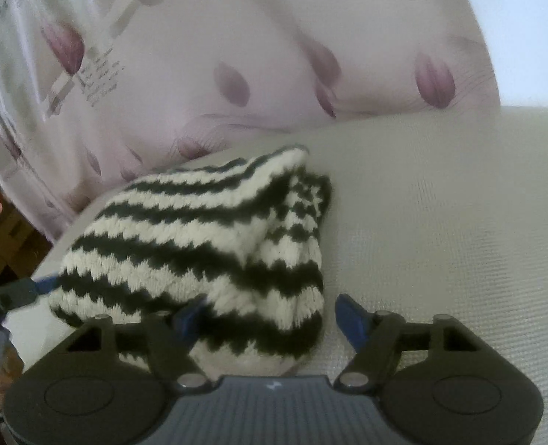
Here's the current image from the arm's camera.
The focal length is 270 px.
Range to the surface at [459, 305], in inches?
Roughly 5.1in
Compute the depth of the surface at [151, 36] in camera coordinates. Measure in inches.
Roughly 13.6in
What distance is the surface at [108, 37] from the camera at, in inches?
Roughly 13.3in
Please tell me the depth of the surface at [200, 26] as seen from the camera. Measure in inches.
Roughly 12.8in
